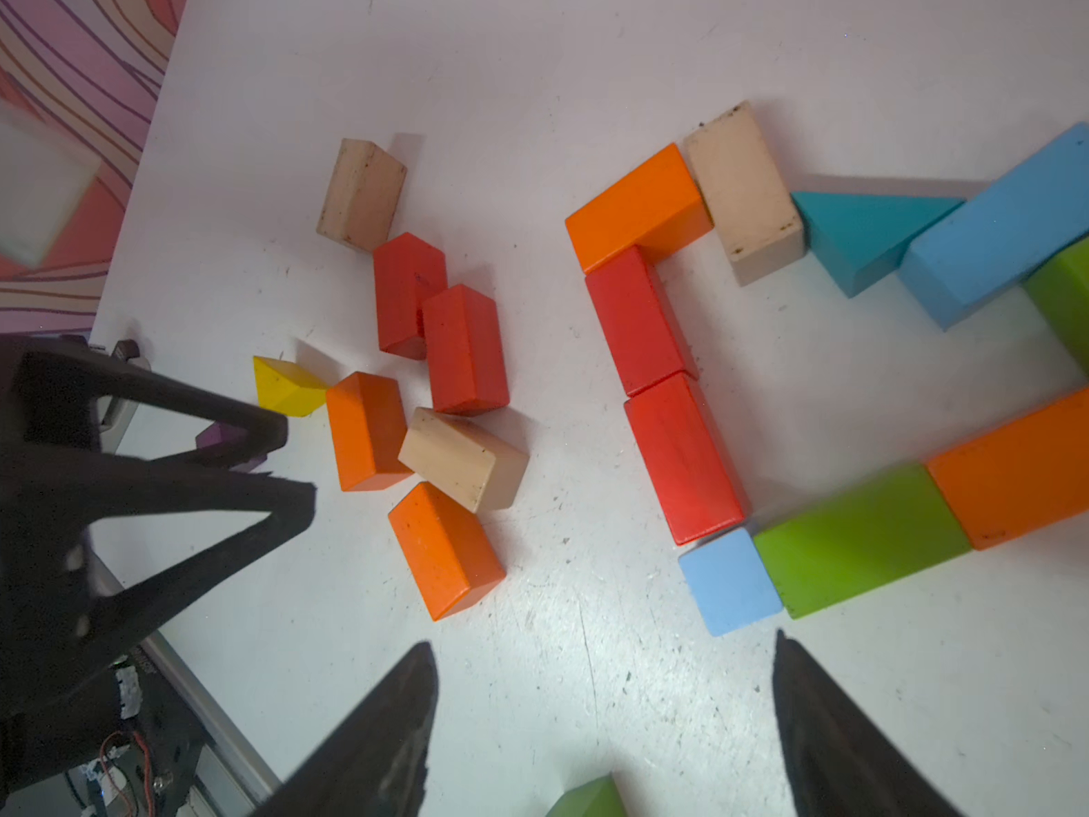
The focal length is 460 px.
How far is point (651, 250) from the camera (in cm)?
21.7
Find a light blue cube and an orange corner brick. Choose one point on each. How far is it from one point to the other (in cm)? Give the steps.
Light blue cube: pixel (727, 581), depth ≈ 17.4 cm
Orange corner brick: pixel (639, 206), depth ≈ 20.7 cm
Offset in the image plane ≈ 14.8 cm
Depth offset = 20.7 - 17.4 = 3.3 cm
Straight-line distance = √(offset in the image plane² + depth offset²) = √(14.8² + 3.3²) = 15.2 cm
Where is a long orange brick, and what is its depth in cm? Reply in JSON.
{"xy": [1061, 458], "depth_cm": 14.6}
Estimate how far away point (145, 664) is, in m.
0.365
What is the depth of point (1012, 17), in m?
0.186
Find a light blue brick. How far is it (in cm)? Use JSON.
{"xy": [1022, 217], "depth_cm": 15.4}
